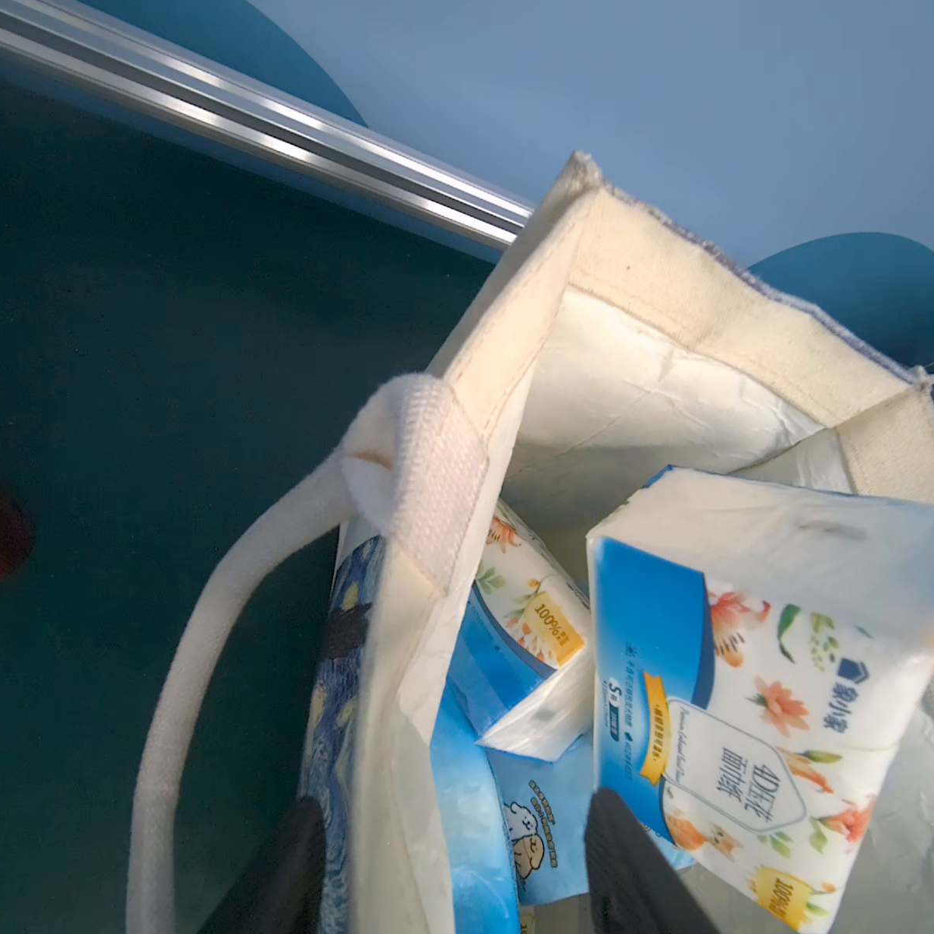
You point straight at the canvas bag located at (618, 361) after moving 6 centimeters to the right and 5 centimeters up.
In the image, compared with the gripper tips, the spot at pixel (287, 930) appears lower.
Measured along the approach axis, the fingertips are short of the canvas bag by 12 centimeters.
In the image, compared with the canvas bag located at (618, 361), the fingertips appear lower.
